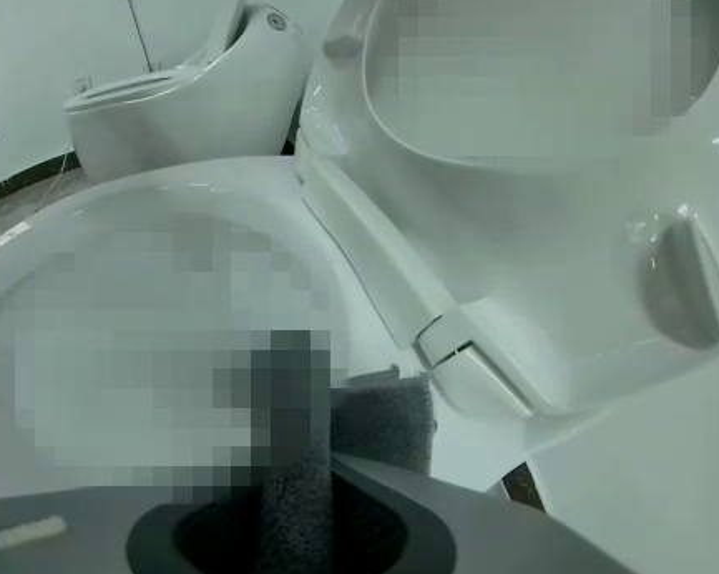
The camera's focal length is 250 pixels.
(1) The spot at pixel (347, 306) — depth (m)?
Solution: Approx. 0.175 metres.
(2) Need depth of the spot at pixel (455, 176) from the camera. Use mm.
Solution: Approx. 139 millimetres.
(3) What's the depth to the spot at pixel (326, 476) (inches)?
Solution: Approx. 2.9 inches.
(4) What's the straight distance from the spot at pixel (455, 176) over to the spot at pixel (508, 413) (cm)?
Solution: Approx. 13.0 centimetres.
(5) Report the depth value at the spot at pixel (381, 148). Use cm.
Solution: Approx. 17.9 centimetres.
